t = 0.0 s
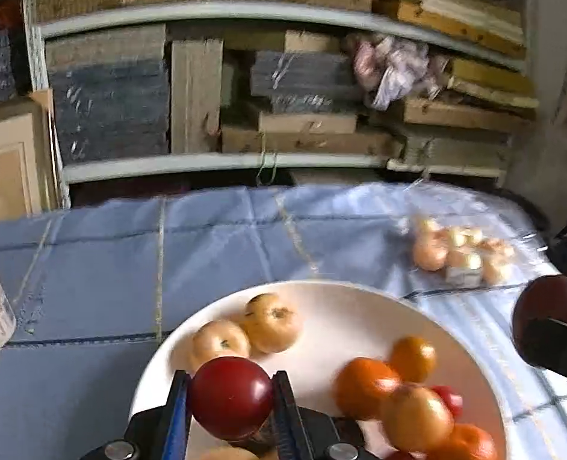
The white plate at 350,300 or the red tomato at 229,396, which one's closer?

the red tomato

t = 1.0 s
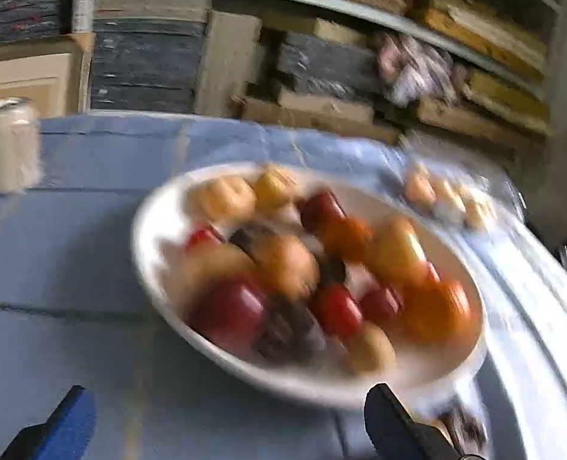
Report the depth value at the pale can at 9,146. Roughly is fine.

about 0.27 m

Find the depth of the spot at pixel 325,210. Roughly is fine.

about 0.30 m

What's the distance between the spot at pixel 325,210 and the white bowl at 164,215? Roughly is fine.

about 0.13 m

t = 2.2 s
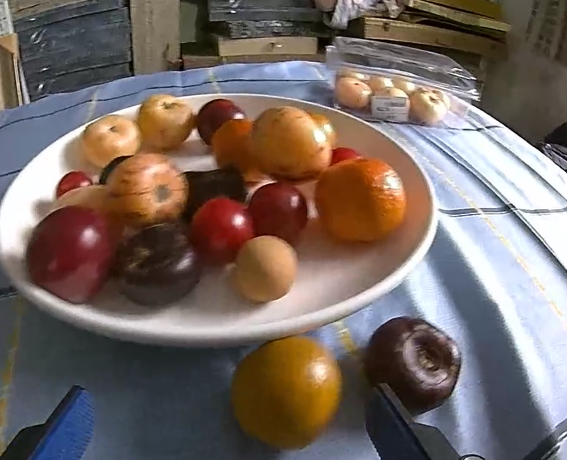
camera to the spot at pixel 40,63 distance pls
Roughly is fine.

about 0.97 m

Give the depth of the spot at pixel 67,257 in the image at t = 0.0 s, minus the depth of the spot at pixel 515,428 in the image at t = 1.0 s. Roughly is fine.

0.18 m

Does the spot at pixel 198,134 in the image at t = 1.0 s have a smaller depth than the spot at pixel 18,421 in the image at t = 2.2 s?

no

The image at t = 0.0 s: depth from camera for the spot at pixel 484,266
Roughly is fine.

about 0.39 m

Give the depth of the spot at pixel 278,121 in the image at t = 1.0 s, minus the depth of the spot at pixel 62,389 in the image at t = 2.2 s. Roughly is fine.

1.17 m

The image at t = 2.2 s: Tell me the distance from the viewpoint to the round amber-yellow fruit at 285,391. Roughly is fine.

about 0.11 m

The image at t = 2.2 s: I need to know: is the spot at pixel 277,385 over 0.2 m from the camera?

no

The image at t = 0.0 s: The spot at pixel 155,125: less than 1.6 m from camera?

yes

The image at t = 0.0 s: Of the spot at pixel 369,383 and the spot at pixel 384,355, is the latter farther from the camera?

yes

